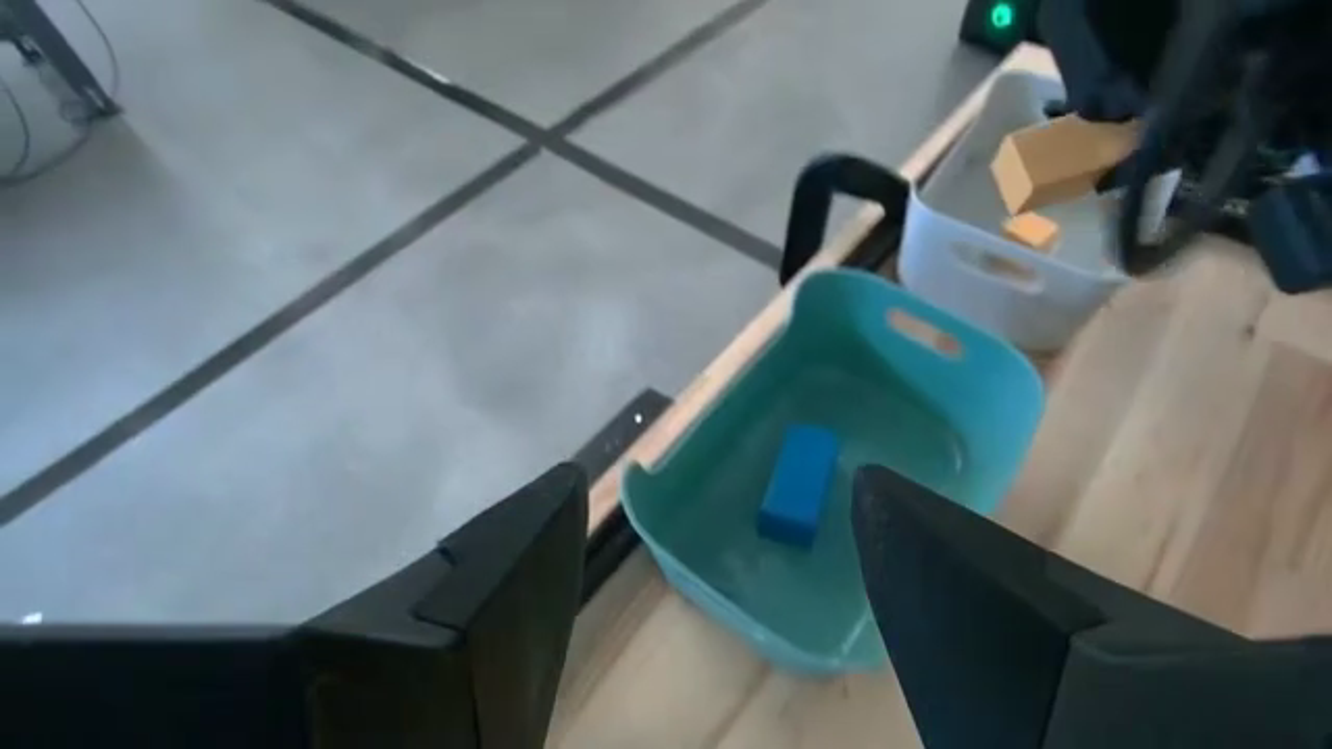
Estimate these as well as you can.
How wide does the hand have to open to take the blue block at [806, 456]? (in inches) 1.2
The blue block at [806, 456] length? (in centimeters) 6.6
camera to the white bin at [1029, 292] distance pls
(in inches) 16.1
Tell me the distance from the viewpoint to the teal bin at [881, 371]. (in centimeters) 41.6
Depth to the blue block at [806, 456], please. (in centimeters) 36.6
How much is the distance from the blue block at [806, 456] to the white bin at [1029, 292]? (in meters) 0.179
